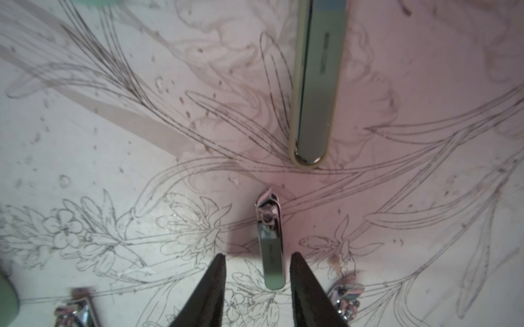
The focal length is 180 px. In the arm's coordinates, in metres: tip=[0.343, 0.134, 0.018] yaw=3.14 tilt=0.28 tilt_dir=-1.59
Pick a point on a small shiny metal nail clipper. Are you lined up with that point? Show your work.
Small shiny metal nail clipper: pixel (271, 246)
Where the gripper would land: (259, 264)
Gap right in the image ≈ 0.006 m
Gap up in the image ≈ 0.011 m
Image right, in the arm's axes = (cos(yaw), sin(yaw)) = (cos(3.14), sin(3.14)) = (-1.000, 0.002)
Image up, in the arm's axes = (-sin(yaw), cos(yaw)) = (-0.002, -1.000)
Move = gap right · image right + gap up · image up = 0.006 · (-1.000, 0.002) + 0.011 · (-0.002, -1.000) = (-0.006, -0.011) m
Goal = tip + move = (0.343, 0.134) + (-0.006, -0.011) = (0.337, 0.123) m
Distance to move = √((-0.006)² + (-0.011)²) = 0.013 m
Lined up (within 0.02 m)? 0.013 < 0.02, so yes
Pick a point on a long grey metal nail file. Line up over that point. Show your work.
Long grey metal nail file: pixel (314, 84)
Where the gripper would land: (259, 264)
Gap right in the image ≈ 0.023 m
Gap up in the image ≈ 0.082 m
Image right, in the arm's axes = (cos(yaw), sin(yaw)) = (cos(3.14), sin(3.14)) = (-1.000, 0.002)
Image up, in the arm's axes = (-sin(yaw), cos(yaw)) = (-0.002, -1.000)
Move = gap right · image right + gap up · image up = 0.023 · (-1.000, 0.002) + 0.082 · (-0.002, -1.000) = (-0.023, -0.082) m
Goal = tip + move = (0.343, 0.134) + (-0.023, -0.082) = (0.320, 0.052) m
Distance to move = √((-0.023)² + (-0.082)²) = 0.085 m
Already lined up (within 0.02 m)? 0.085 ≥ 0.02, so no
